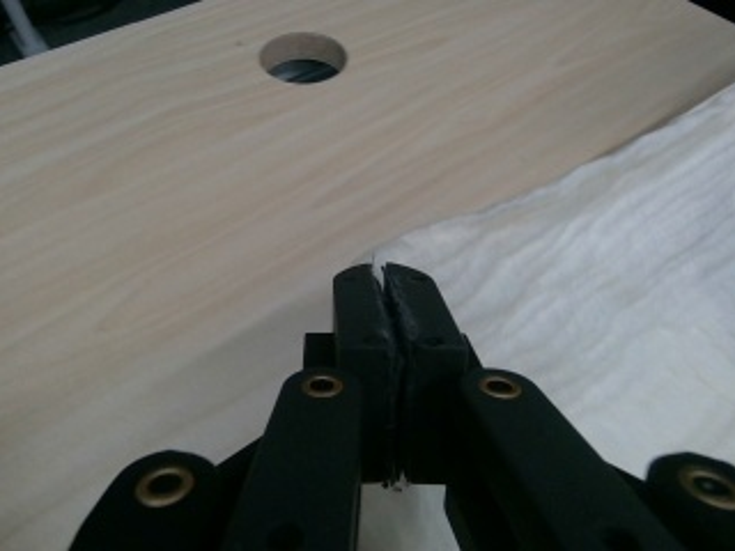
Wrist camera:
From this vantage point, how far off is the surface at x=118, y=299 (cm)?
about 18.5 cm

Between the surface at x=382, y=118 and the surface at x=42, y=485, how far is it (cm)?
about 21.1 cm

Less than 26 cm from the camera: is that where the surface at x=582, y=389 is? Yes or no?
yes

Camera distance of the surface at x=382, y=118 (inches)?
about 10.0 in

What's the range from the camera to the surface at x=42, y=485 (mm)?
about 148 mm

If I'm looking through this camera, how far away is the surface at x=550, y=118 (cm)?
about 26.5 cm

